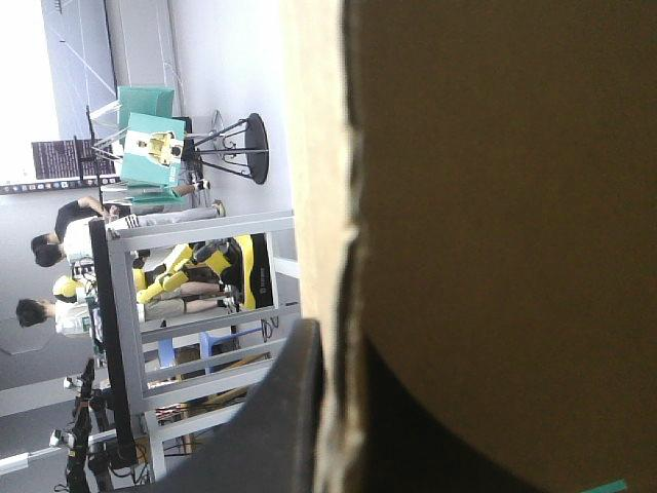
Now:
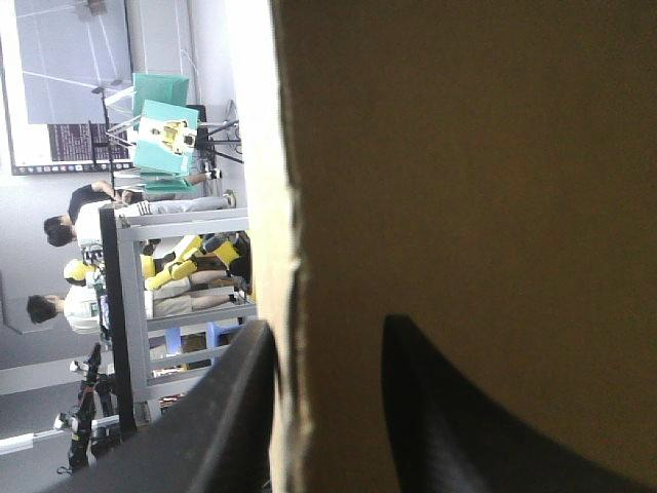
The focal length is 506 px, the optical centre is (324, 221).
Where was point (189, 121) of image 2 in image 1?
[175, 132]
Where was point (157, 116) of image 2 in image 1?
[143, 129]
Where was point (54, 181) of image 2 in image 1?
[40, 199]
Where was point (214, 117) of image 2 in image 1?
[199, 128]
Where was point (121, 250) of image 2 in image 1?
[113, 261]
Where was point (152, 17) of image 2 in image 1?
[134, 31]
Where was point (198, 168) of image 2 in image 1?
[186, 180]
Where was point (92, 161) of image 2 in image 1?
[78, 177]
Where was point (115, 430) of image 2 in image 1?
[112, 444]
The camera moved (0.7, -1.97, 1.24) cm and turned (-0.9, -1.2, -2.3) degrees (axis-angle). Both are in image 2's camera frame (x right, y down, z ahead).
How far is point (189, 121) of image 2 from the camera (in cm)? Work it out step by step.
Match in image 1: (175, 132)
Lens distortion: small
With the camera's turn undone = (175, 132) rotated by (0.9, 1.2, 2.3) degrees = (190, 119)
Shift in y = 119 - 121 = -2 px, too small to triangulate
Depth by eye ≈ 415.9 cm
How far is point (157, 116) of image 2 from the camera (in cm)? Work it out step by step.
Match in image 1: (143, 129)
Lens distortion: small
With the camera's turn undone = (143, 129) rotated by (0.9, 1.2, 2.3) degrees = (158, 114)
Shift in y = 114 - 116 = -2 px, too small to triangulate
Depth by eye ≈ 408.2 cm
